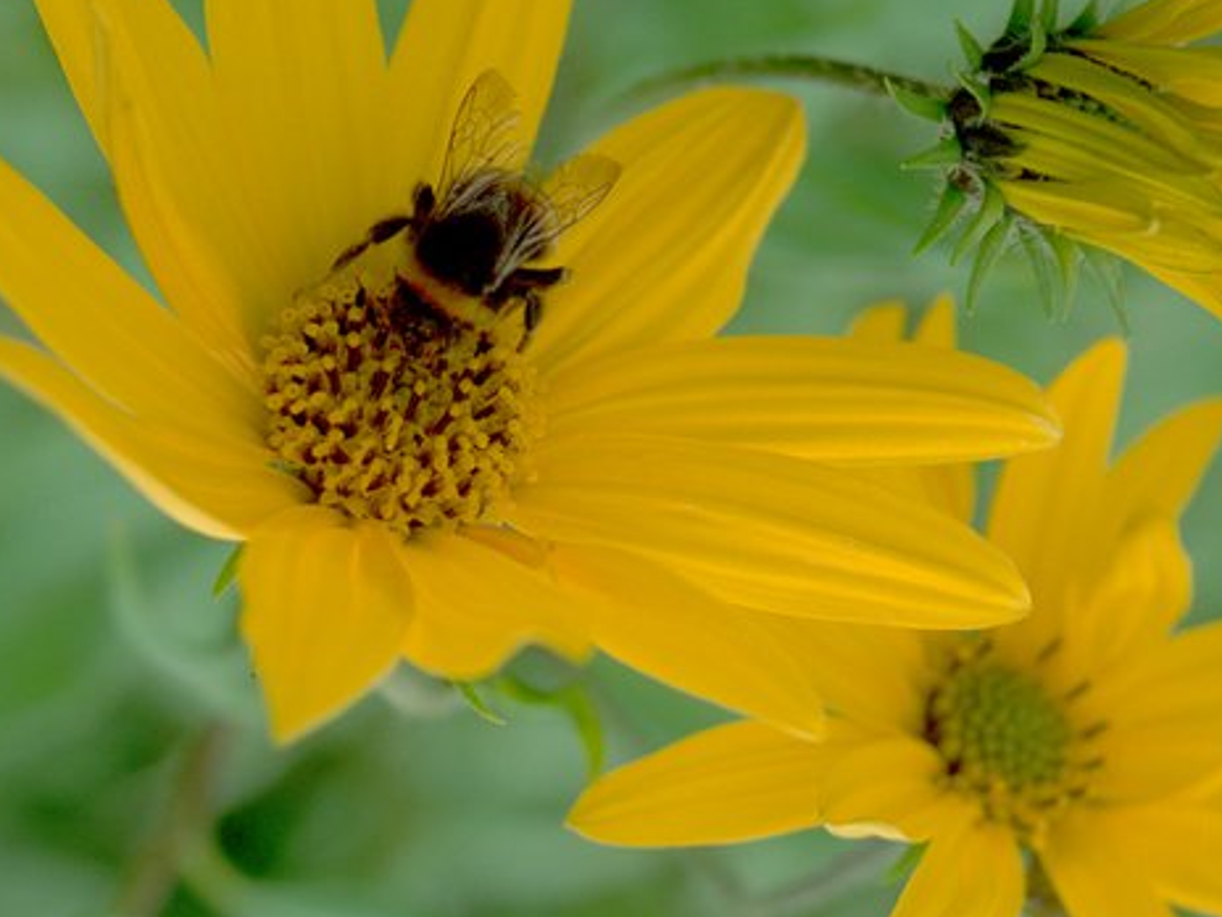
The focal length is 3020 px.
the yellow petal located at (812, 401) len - 3 cm
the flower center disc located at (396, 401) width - 2 cm
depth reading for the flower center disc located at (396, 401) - 20 cm
